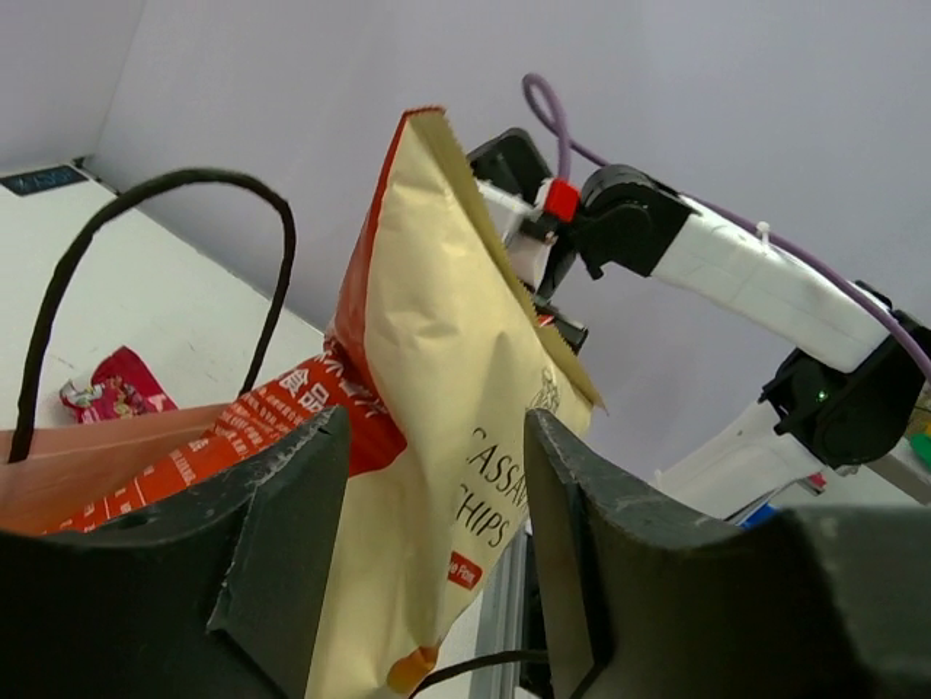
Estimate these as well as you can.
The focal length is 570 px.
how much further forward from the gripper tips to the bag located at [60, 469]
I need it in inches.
About 0.4 inches
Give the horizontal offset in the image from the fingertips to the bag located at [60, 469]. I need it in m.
Left 0.131 meters
